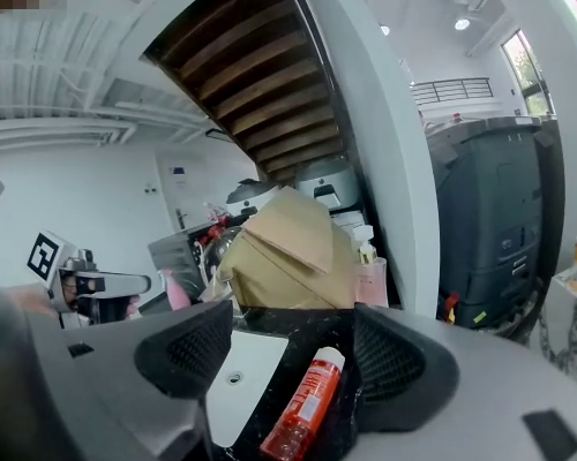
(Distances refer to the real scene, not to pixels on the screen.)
The vector from the spot at pixel (222, 114) to the spot at pixel (211, 210) has a length of 1.22 m.
As far as I can tell, the spot at pixel (208, 165) is 3.02 m from the camera.
The depth at the spot at pixel (222, 114) is 1.57 m.
Relative to the camera, the spot at pixel (371, 299) sits at a depth of 0.34 m.
The spot at pixel (231, 115) is at a depth of 1.63 m.
